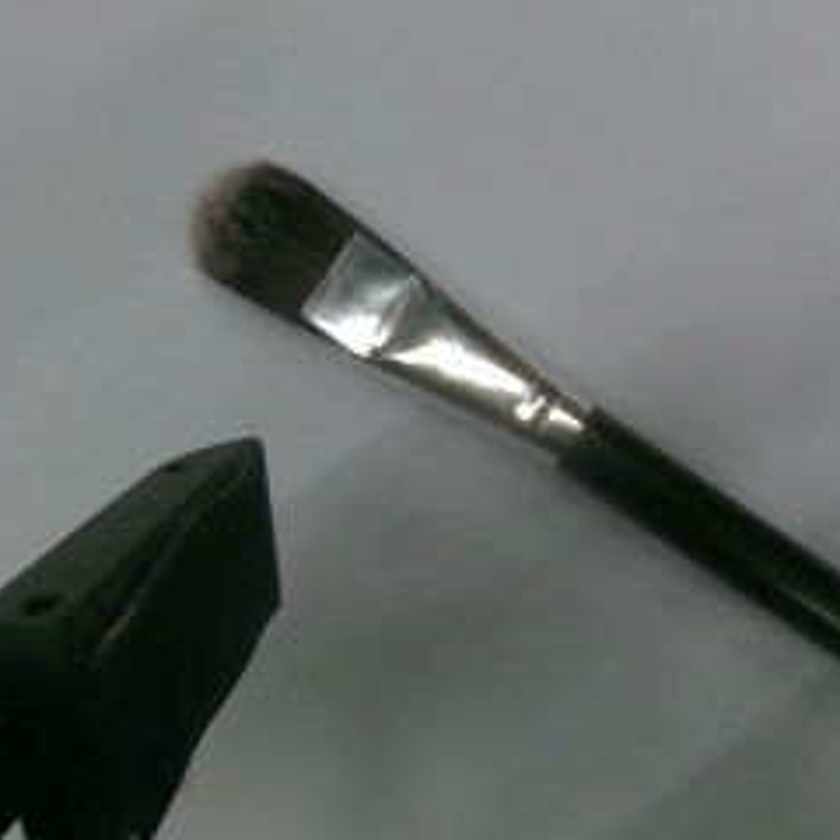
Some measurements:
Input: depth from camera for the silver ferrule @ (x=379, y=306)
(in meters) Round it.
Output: Depth: 0.12 m.
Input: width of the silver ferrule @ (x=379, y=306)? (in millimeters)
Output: 13 mm, roughly.
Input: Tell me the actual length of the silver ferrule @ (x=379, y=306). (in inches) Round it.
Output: 2 in or so.
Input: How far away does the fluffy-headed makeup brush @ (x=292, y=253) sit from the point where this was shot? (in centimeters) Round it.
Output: Approximately 12 cm.
